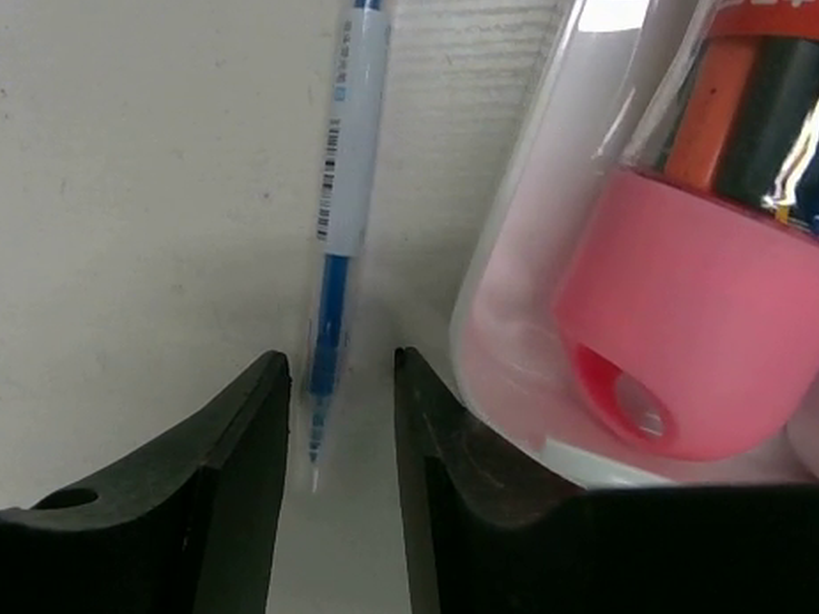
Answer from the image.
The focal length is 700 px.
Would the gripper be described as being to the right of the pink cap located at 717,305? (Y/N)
N
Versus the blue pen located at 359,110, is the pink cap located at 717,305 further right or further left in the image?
right
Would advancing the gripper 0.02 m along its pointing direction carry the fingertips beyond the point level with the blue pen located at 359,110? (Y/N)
N
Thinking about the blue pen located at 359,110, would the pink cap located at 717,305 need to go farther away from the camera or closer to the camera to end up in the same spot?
farther
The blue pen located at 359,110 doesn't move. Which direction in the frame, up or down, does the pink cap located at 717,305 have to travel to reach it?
up
